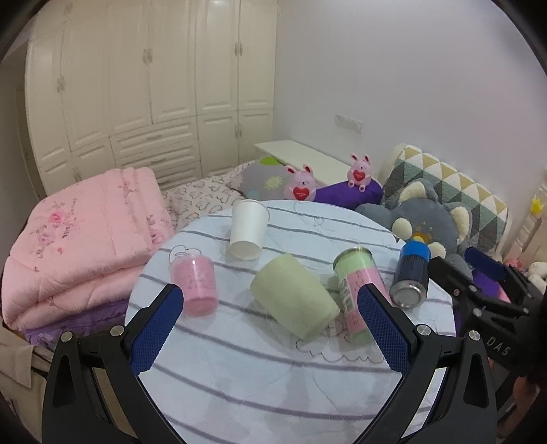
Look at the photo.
From where the picture was taken, point (147, 80) is about 118.1 cm away.
A straight line from point (267, 146) to point (402, 287) would be 162.3 cm long.
The extra depth of point (380, 83) over point (402, 287) is 67.3 cm.
The scene depth at point (222, 300) is 29.2 cm.
Measured from the camera, point (267, 146) is 168.1 cm away.
A straight line from point (319, 345) to point (147, 80) would be 192.6 cm long.
